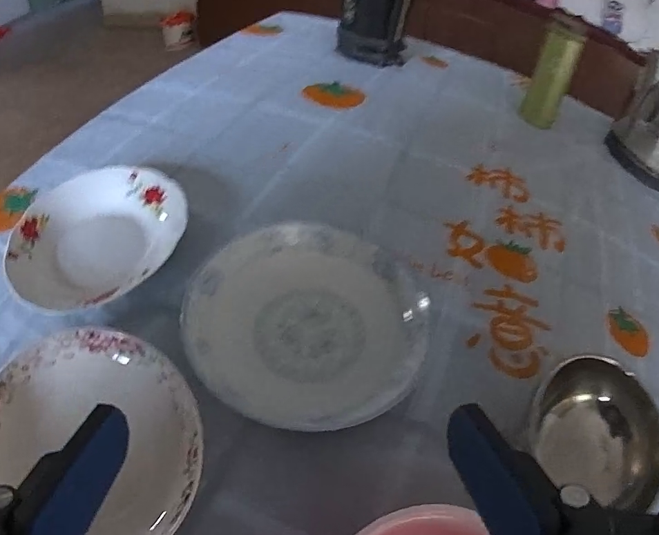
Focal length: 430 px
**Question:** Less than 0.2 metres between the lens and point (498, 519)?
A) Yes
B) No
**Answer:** A

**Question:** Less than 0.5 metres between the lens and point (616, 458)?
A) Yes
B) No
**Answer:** A

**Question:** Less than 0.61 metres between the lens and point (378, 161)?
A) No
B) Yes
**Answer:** B

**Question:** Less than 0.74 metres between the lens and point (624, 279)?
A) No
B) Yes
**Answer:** B

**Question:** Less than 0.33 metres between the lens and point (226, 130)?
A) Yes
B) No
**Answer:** B

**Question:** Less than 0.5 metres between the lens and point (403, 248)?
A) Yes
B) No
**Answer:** A

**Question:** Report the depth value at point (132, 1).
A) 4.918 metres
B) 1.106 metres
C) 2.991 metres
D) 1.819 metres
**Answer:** C

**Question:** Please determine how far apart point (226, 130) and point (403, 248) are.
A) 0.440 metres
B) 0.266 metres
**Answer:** B

